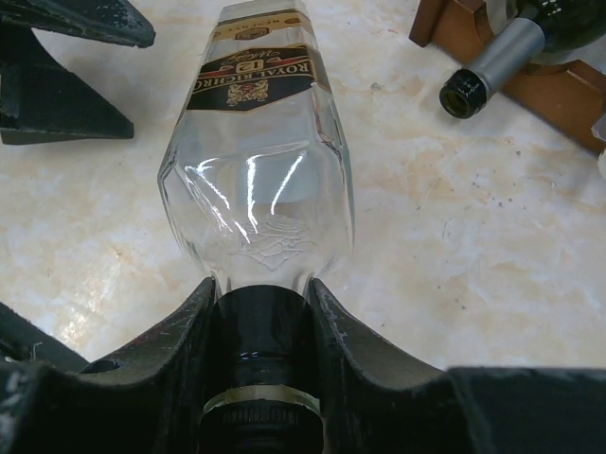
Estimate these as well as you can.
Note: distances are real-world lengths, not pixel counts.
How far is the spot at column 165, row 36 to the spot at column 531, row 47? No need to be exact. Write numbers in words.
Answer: twenty-seven centimetres
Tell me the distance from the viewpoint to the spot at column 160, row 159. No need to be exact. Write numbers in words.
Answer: twenty-nine centimetres
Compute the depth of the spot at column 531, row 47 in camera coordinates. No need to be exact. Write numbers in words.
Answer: twenty-seven centimetres
